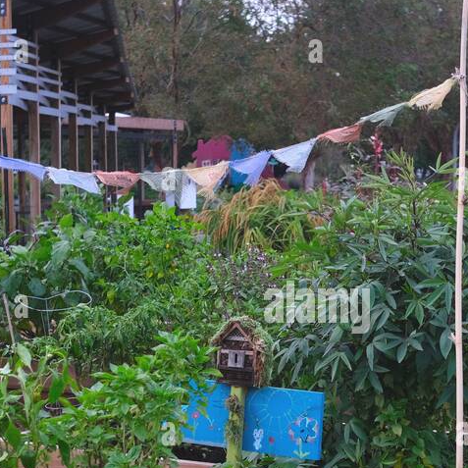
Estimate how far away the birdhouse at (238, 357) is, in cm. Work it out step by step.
Edges: (238, 319), (238, 387)
Real size ≈ 26.8 cm
Size in the image = 387 − 319 = 68 px
Focal length ≈ 1010 px
Depth = focal length × real size ÷ size in the image = 1010 × 26.8 ÷ 68 = 398.1 cm
